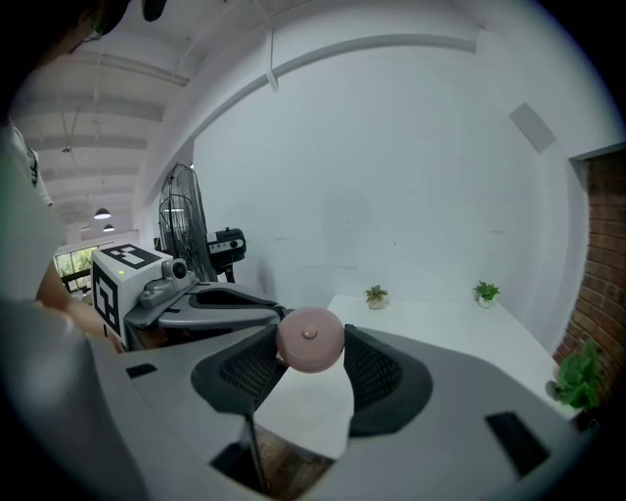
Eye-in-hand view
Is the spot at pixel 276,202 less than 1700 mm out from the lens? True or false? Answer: True
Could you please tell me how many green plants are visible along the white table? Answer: Three plants
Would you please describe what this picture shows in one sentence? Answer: A grey gripper with black ridged fingers holds a round pink object in a bright room with white walls, with a white table, potted plants and a black fan in the background.
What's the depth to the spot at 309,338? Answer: 89 mm
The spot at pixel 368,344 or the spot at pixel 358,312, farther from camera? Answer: The spot at pixel 358,312
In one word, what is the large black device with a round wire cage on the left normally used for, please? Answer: Cooling
